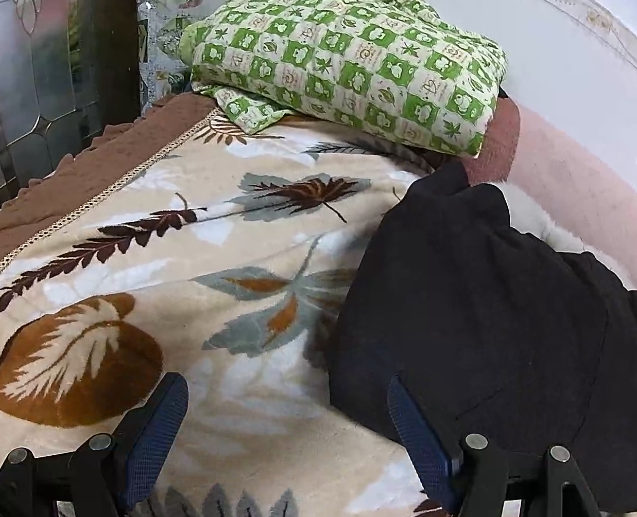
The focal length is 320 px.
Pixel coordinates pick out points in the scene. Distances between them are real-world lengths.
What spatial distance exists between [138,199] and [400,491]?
374 millimetres

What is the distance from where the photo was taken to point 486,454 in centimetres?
6.1

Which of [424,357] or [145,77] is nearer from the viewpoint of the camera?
[424,357]

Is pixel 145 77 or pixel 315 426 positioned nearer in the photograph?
pixel 315 426

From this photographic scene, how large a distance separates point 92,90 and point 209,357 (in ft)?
2.75

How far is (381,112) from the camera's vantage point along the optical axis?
392 millimetres

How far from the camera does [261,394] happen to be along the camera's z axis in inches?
7.42

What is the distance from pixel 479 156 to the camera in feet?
1.46

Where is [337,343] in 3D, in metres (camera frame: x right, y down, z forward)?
(0.012, 0.050, 0.183)

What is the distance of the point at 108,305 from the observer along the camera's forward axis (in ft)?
0.59

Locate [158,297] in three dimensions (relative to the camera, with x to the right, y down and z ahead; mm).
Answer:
(-113, 26, 204)

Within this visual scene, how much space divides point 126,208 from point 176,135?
182mm

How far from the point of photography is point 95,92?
23.91 inches

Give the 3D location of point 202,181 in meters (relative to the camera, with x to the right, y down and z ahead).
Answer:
(-0.139, -0.097, 0.362)

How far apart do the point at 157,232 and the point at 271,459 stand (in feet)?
0.76

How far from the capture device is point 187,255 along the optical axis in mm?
271

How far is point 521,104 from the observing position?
51.7 cm

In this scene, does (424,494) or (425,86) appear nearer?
(424,494)

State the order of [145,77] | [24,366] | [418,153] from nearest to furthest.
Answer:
[24,366] < [418,153] < [145,77]

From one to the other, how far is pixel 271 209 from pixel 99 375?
0.799 ft

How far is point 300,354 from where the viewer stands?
0.22 metres

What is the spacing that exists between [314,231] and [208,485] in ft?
0.84

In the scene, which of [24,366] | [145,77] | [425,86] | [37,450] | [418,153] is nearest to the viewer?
[37,450]
